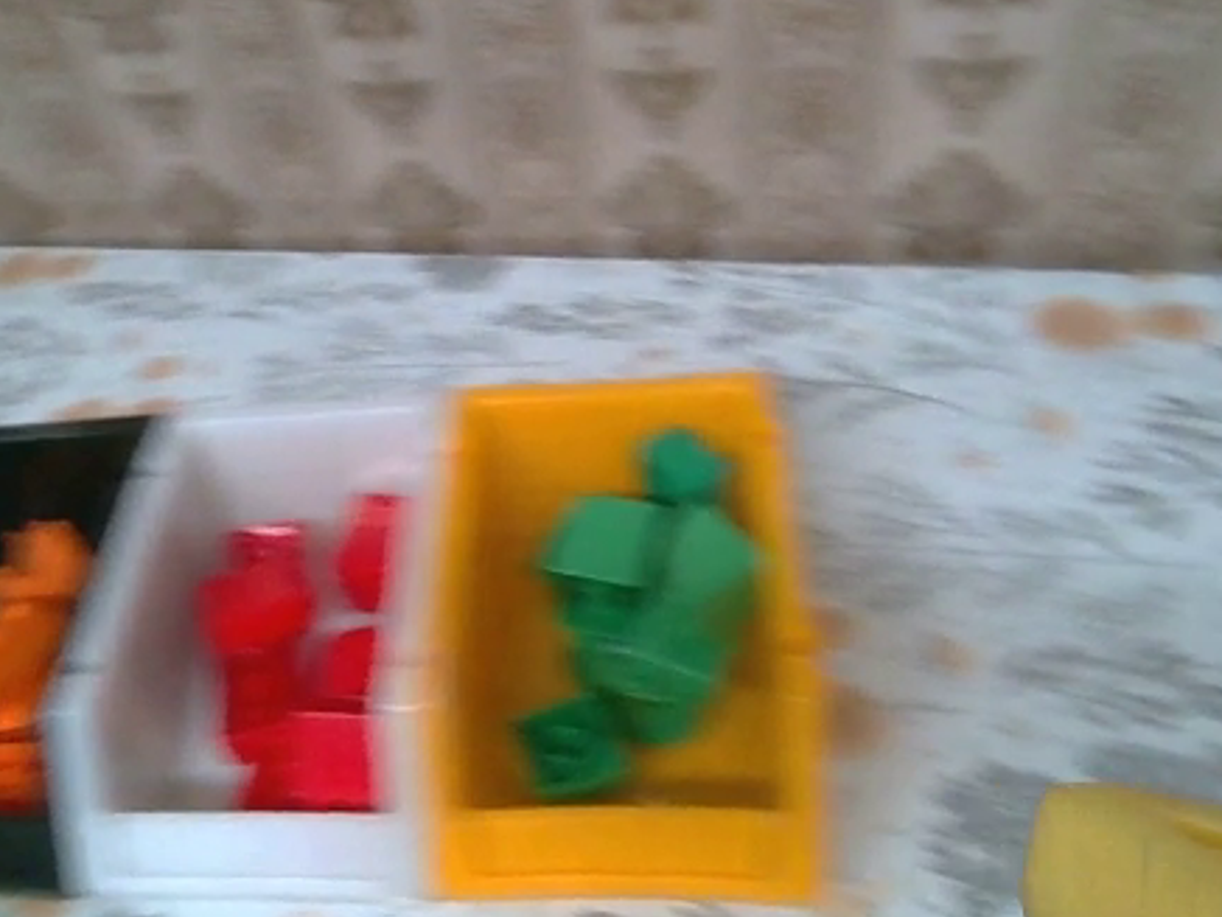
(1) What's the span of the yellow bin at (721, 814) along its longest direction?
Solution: 18.1 cm
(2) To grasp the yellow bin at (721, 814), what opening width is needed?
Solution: 11.8 cm
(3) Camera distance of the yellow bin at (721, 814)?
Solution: 33.0 cm
